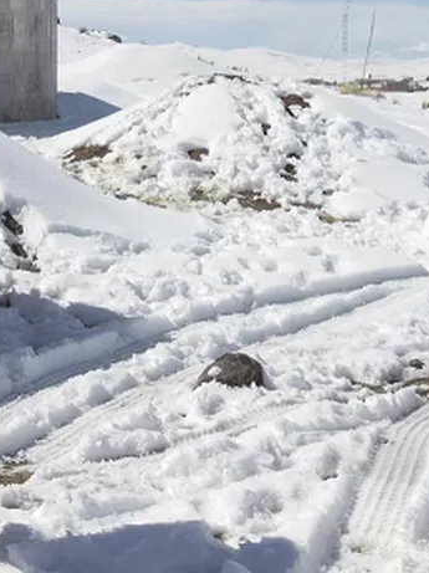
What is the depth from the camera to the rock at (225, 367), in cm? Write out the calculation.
Edge pixels: (198, 376), (265, 376)
True span across the view ≈ 33.1 cm
Span in the image = 265 - 198 = 67 px
Focal length ≈ 1060 px
Depth = focal length · true span / span in the image = 1060 · 33.1 / 67 = 523.7 cm
